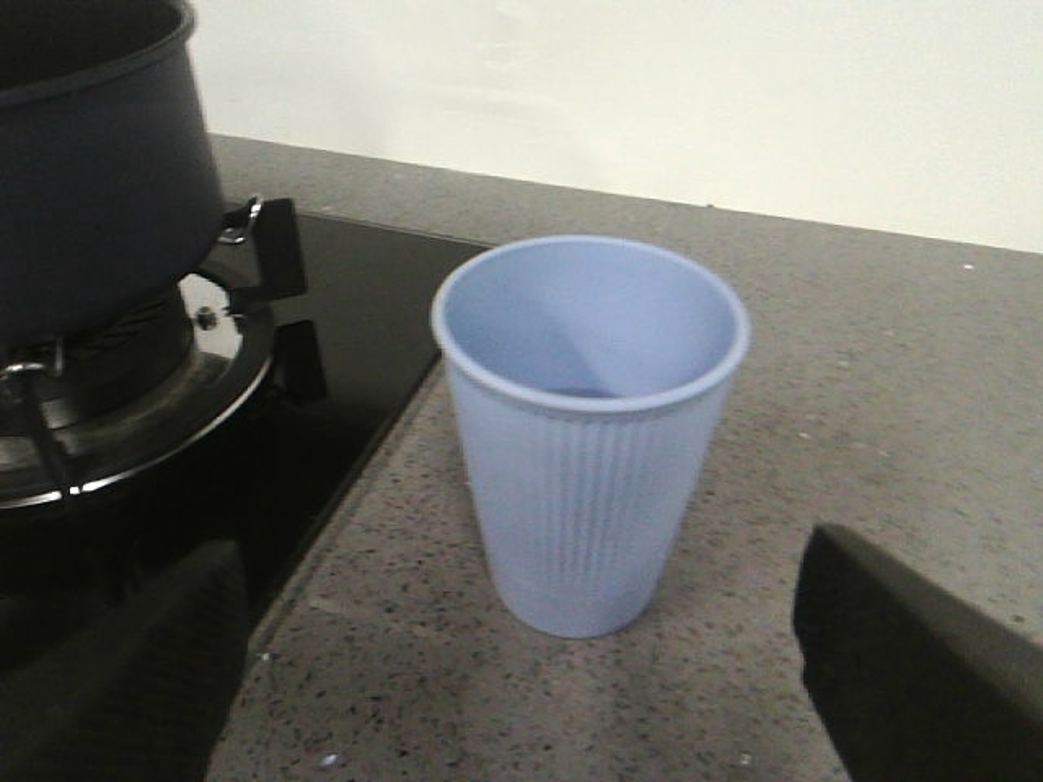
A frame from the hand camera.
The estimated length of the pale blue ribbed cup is 0.117 m.
